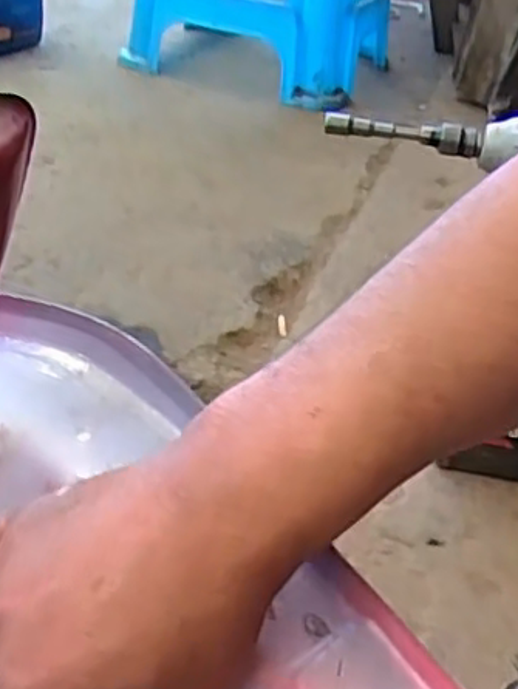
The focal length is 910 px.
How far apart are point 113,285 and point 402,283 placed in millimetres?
667

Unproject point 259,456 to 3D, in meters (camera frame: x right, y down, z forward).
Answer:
(0.000, 0.036, 0.293)

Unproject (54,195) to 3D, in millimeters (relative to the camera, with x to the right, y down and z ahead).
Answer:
(-238, -175, 1070)

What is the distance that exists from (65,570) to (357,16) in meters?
1.46

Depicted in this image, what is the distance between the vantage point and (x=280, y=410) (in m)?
0.30

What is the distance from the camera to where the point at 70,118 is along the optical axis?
1275mm

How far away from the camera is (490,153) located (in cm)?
62.7

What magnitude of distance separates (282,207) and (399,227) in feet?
0.48

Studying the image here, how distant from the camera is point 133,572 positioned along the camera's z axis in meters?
0.30

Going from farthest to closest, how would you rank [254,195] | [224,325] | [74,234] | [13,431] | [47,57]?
1. [47,57]
2. [254,195]
3. [74,234]
4. [224,325]
5. [13,431]

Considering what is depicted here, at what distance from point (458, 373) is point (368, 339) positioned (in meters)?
0.03

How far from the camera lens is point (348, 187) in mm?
1226

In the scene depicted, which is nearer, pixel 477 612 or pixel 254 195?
pixel 477 612

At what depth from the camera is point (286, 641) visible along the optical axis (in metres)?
0.34

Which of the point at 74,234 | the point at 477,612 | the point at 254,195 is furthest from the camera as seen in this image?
the point at 254,195

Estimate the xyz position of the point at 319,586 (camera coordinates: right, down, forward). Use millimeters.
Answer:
(23, 92, 350)

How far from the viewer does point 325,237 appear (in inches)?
42.96

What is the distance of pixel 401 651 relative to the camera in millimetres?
331

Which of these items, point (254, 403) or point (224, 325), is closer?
point (254, 403)

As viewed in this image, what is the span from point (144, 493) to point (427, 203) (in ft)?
3.14

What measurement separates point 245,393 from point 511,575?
0.41m

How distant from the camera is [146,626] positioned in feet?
0.95

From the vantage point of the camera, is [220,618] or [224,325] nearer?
[220,618]
